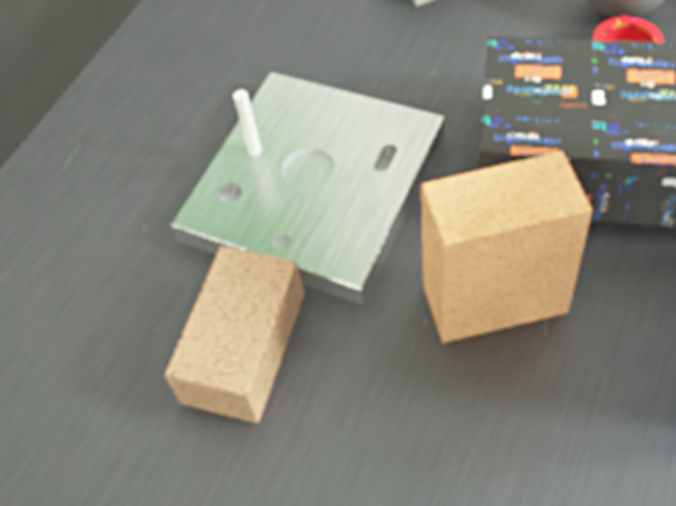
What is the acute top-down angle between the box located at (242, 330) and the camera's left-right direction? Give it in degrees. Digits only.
74
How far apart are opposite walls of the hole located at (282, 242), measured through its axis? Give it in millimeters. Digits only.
10
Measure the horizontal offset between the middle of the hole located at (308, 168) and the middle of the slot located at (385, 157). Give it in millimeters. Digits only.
45
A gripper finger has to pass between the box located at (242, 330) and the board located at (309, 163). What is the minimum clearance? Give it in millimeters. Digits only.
5
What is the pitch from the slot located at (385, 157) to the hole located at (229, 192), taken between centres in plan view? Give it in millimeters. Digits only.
91
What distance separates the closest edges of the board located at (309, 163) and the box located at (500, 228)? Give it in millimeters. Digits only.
26
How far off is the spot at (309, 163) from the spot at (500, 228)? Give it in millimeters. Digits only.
161
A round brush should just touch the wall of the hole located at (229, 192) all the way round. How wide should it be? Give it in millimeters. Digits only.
14
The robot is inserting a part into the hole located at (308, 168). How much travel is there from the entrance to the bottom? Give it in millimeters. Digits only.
4
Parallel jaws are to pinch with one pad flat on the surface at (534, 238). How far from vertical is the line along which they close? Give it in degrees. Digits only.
90
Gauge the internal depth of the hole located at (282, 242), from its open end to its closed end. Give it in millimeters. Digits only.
4
